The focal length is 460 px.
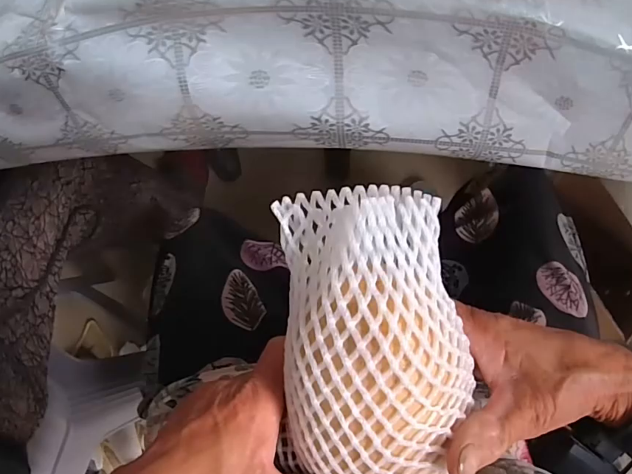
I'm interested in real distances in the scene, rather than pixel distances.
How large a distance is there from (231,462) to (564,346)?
0.570 ft

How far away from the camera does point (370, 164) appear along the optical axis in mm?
903

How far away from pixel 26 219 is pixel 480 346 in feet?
1.55

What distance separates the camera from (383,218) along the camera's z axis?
0.18 metres

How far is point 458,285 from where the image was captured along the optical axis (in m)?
0.42

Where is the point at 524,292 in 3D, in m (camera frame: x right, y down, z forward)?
(0.185, 0.043, 0.370)

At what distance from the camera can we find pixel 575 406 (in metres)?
0.19

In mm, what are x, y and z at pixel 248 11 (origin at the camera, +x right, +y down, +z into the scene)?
(-31, -115, 207)

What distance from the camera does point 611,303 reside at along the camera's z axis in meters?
0.77

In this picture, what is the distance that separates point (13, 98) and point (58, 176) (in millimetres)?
266

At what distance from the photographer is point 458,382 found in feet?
0.60

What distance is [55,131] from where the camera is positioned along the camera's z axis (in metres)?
0.27

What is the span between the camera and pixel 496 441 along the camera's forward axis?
17.5cm

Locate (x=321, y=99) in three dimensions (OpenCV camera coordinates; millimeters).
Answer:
(4, -77, 244)

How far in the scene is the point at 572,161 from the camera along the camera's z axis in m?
0.26

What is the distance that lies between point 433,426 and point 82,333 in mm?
961

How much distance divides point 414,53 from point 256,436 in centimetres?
20.6
